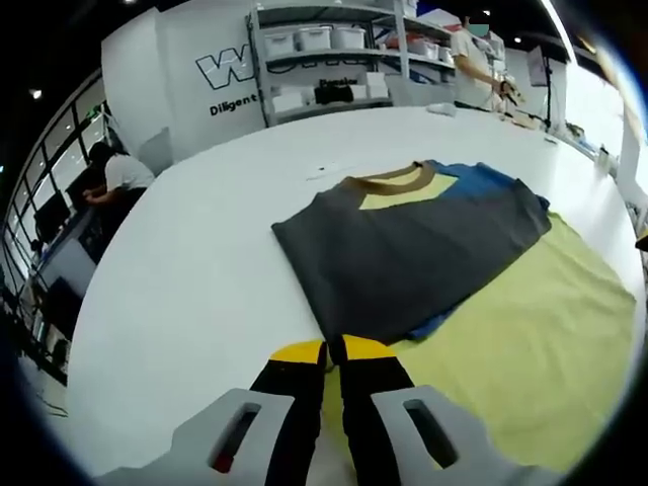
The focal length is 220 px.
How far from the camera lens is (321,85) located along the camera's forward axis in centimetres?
205.5

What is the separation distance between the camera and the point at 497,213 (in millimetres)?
182

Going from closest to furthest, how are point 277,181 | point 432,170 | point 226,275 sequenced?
point 226,275 < point 432,170 < point 277,181

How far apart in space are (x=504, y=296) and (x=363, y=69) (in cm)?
303.7

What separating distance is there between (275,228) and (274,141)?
0.430 meters

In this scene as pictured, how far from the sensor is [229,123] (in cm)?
188.8

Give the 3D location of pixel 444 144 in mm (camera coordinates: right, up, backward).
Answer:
(255, 217, -386)

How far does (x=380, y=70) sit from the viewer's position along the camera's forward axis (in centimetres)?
210.9

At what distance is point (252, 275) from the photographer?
0.177 metres

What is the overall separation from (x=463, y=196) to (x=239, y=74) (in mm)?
2497

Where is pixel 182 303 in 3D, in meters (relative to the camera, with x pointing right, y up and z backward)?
(-0.136, -0.056, -0.161)

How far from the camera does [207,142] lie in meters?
1.874

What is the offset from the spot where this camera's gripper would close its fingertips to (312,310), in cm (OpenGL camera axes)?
(-0.9, 0.4, -1.9)

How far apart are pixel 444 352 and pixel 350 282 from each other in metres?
0.081

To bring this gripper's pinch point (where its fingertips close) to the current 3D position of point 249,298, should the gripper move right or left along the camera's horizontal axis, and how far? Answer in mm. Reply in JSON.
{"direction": "left", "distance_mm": 61}

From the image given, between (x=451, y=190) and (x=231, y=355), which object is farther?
(x=451, y=190)

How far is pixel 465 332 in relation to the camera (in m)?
0.111

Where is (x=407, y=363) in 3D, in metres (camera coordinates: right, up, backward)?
(0.046, -0.071, -0.106)

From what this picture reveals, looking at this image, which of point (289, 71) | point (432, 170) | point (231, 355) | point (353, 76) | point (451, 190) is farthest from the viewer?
point (353, 76)

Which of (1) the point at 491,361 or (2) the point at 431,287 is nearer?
(1) the point at 491,361

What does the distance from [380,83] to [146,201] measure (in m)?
2.329

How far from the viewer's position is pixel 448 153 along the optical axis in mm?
340

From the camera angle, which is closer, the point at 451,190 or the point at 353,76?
the point at 451,190

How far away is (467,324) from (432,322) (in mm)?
27

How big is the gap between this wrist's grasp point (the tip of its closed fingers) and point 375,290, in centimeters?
4.2

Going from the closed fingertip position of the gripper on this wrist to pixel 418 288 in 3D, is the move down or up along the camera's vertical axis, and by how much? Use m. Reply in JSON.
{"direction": "up", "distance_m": 0.020}

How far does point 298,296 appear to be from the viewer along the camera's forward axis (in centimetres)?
15.6
